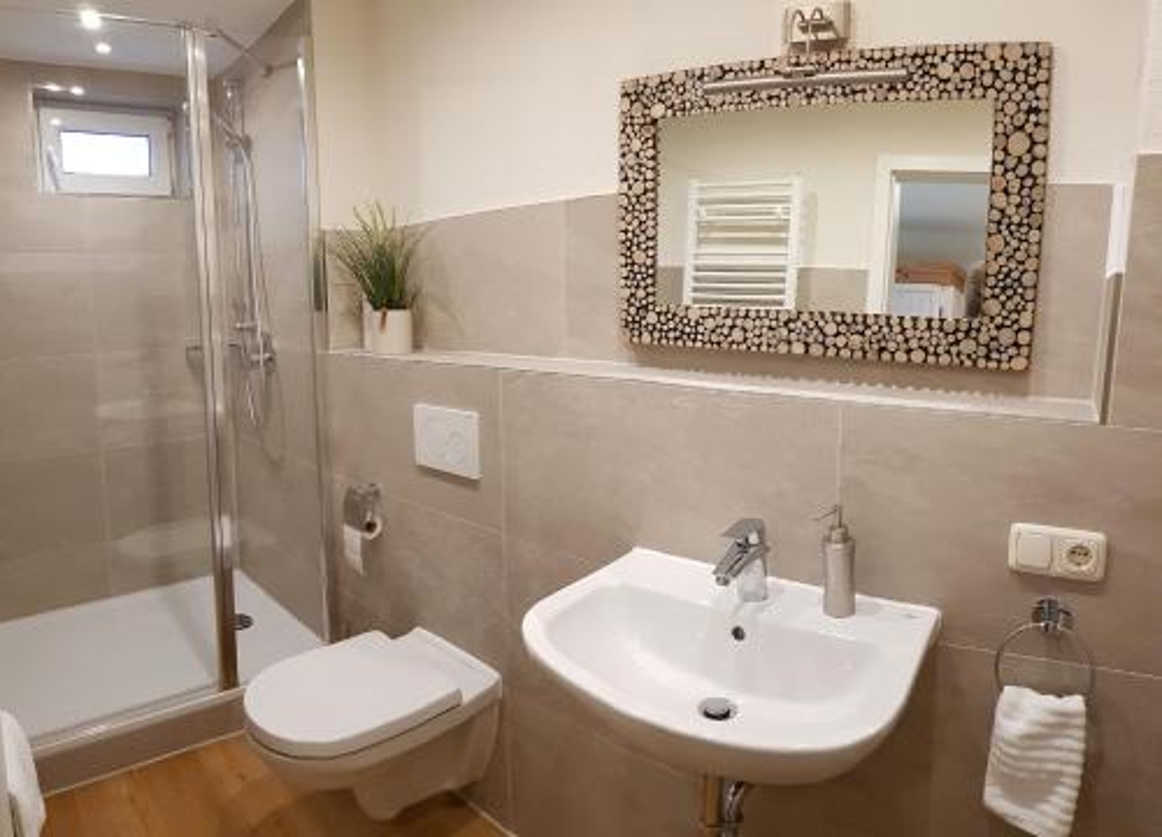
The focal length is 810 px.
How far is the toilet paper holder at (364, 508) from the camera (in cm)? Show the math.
Edge pixels: (368, 483), (368, 540)
Actual size ≈ 16.8 cm
Size in pixels = 540 − 483 = 57 px
Distance from the camera = focal length × actual size ÷ size in pixels = 810 × 16.8 ÷ 57 = 238.7 cm
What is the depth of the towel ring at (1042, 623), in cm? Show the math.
Edge pixels: (992, 667), (1095, 668)
Actual size ≈ 15.5 cm
Size in pixels = √((1095 − 992)² + (668 − 667)²) = 103 px
Distance from the camera = focal length × actual size ÷ size in pixels = 810 × 15.5 ÷ 103 = 121.9 cm
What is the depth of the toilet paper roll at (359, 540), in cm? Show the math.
Edge pixels: (379, 516), (354, 570)
Actual size ≈ 17.8 cm
Size in pixels = √((379 − 354)² + (570 − 516)²) = 60 px
Distance from the camera = focal length × actual size ÷ size in pixels = 810 × 17.8 ÷ 60 = 240.3 cm
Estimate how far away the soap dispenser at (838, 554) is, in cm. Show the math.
Edge pixels: (837, 504), (839, 618)
Actual size ≈ 19.0 cm
Size in pixels = √((839 − 837)² + (618 − 504)²) = 114 px
Distance from the camera = focal length × actual size ÷ size in pixels = 810 × 19.0 ÷ 114 = 135.0 cm
